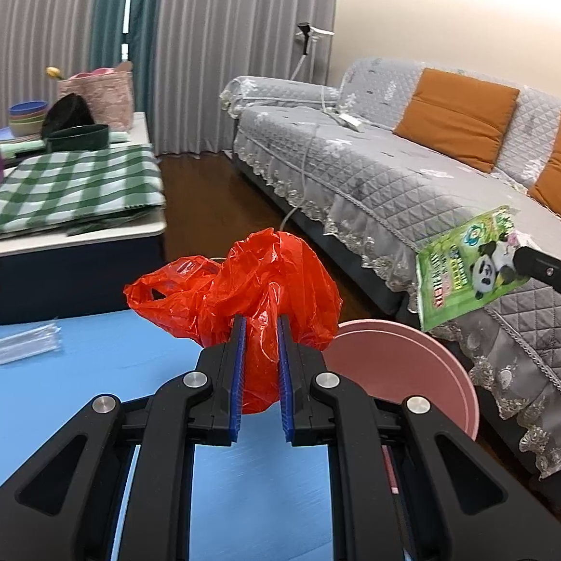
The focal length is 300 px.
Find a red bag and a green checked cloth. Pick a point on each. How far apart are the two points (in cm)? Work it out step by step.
Red bag: at (271, 274), depth ≈ 12.9 cm
Green checked cloth: at (54, 190), depth ≈ 32.8 cm
Gap in the image plane ≈ 30.2 cm
Depth gap = 32.8 − 12.9 = 19.9 cm
Straight-line distance = √(gap in the image plane² + depth gap²) = √(30.2² + 19.9²) = 36.2 cm
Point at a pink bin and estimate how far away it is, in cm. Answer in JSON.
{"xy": [392, 359], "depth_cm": 39.9}
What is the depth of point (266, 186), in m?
1.323
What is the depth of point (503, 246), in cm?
17.6
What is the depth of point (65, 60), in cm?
131.5
